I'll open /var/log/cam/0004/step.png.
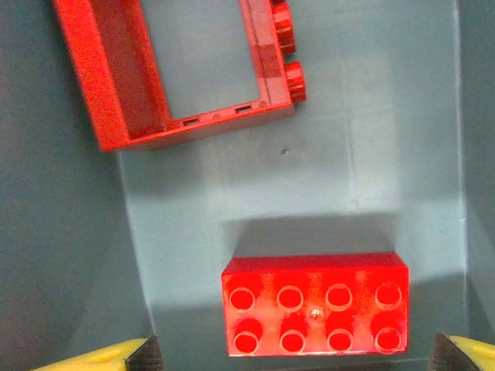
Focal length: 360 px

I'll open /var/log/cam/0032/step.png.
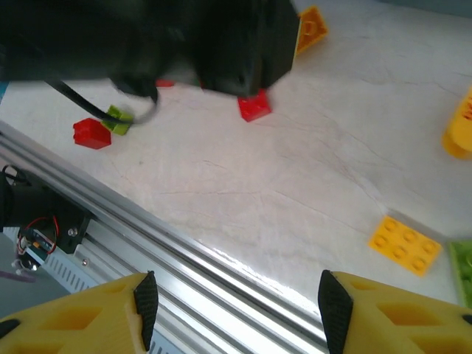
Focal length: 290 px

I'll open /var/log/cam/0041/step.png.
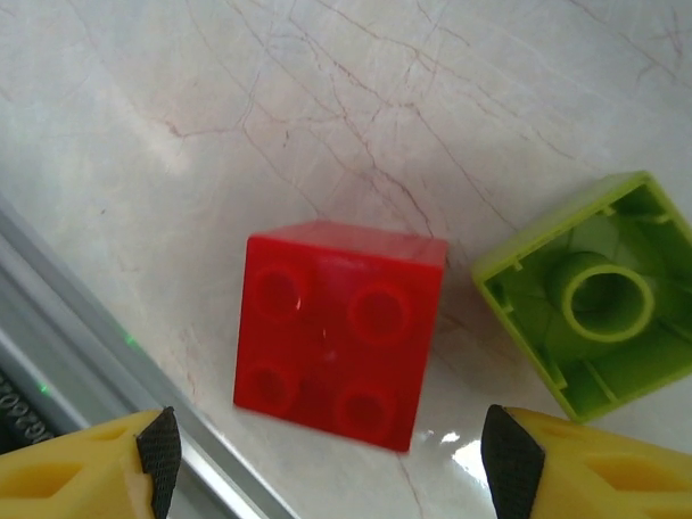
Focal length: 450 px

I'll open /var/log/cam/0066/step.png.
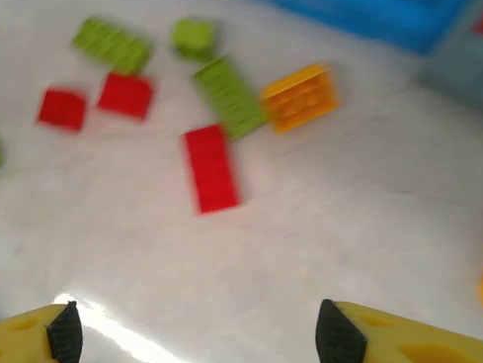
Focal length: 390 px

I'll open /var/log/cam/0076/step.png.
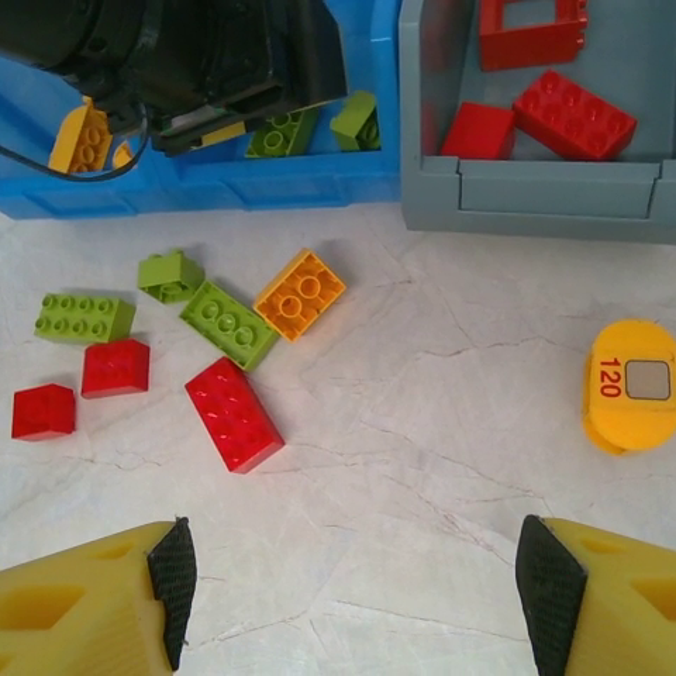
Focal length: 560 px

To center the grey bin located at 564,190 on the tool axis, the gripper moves 10 cm to the right and 2 cm up.
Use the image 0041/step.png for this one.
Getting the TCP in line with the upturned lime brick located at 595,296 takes 5 cm to the right and 3 cm up.
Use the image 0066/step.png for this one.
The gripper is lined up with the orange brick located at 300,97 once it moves 7 cm to the right and 0 cm up.
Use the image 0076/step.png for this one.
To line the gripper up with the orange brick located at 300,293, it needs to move 3 cm to the left.
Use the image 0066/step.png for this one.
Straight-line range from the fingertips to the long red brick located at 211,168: 20 cm.
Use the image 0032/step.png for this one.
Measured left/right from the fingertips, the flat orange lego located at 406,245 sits 14 cm to the right.
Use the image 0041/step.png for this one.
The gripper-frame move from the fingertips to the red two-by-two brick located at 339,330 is 0 cm to the right, 3 cm up and 1 cm back.
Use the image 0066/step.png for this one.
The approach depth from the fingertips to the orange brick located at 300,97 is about 20 cm.
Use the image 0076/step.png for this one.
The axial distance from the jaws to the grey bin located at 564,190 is 21 cm.
